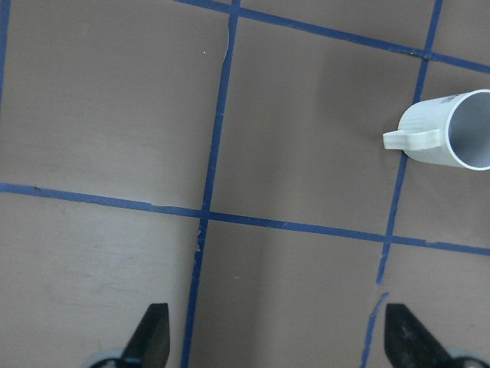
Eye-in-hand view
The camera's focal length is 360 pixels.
Question: By how much, and which way, is the cup at pixel 445,130 off to the side of the gripper?
Answer: About 18.4cm right, I think.

Question: After a 44cm push forward along its pointing axis, is the end effector still shy of the cup at pixel 445,130? Write 1 for yes and 0 for no.
Answer: 0

